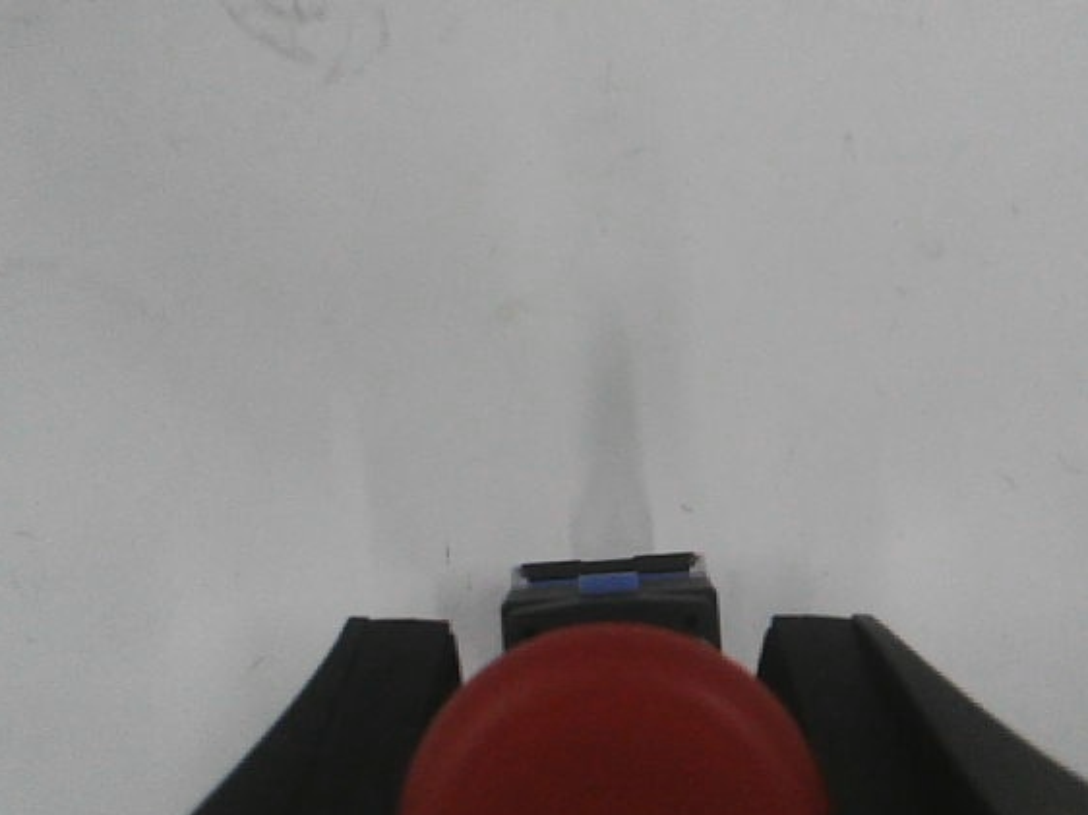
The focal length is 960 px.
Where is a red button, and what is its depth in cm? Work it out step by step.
Position in the image: (614, 779)
Endpoints: (409, 776), (819, 776)
Size in pixels = 819 - 409 = 410 px
Actual size ≈ 3.8 cm
Distance from the camera = focal length × actual size / size in pixels = 960 × 3.8 / 410 = 8.9 cm
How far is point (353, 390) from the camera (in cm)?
16.9
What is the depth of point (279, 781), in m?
0.086
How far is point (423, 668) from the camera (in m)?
0.103
